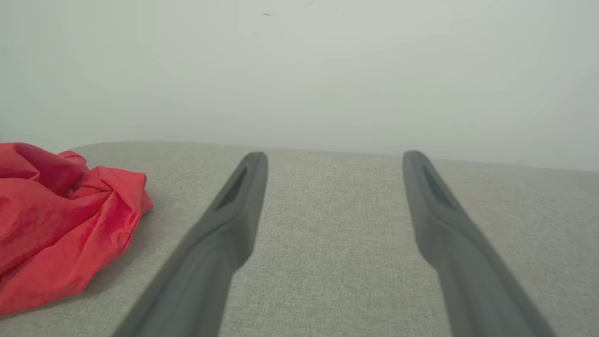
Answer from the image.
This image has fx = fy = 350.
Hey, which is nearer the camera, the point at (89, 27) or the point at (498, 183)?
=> The point at (498, 183)
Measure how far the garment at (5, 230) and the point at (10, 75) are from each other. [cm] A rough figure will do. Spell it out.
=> Sixty-three centimetres
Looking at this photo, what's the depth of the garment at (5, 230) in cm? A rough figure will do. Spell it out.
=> Twenty-six centimetres
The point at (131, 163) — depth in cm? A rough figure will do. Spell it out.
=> Forty-seven centimetres
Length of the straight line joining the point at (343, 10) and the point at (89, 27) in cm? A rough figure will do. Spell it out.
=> Forty-six centimetres
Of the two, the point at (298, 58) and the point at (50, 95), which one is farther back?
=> The point at (50, 95)
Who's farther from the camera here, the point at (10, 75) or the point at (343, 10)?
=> The point at (10, 75)
